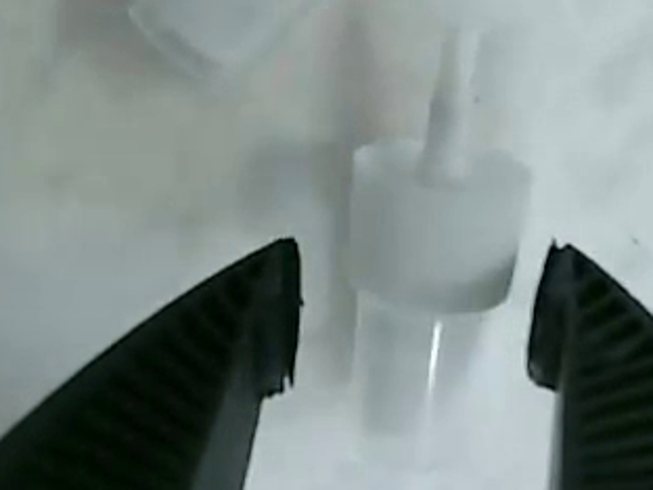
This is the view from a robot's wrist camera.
Checking the spot at <151, 482> against the spot at <518, 243>, the one with less depth is the spot at <151, 482>.
From the lens, the spot at <262, 70> is about 5.3 inches away.
The vector from the spot at <425, 21> to the spot at <618, 210> has a length of 1.7 inches.
Relative to the camera, the spot at <425, 21> sits at a depth of 5.3 inches.
The distance from the camera to the spot at <618, 210> is 5.7 inches.
